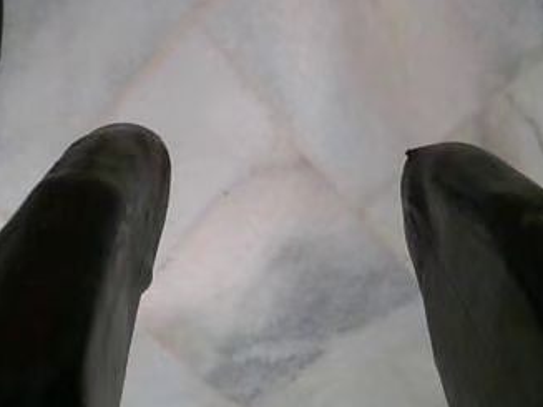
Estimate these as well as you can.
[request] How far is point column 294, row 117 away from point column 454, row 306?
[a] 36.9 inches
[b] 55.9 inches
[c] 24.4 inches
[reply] [c] 24.4 inches
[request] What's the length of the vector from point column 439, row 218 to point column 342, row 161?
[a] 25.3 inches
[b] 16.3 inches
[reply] [a] 25.3 inches
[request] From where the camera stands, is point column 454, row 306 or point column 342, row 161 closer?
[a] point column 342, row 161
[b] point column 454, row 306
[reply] [b] point column 454, row 306
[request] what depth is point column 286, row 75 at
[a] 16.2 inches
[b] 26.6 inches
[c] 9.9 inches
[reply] [b] 26.6 inches
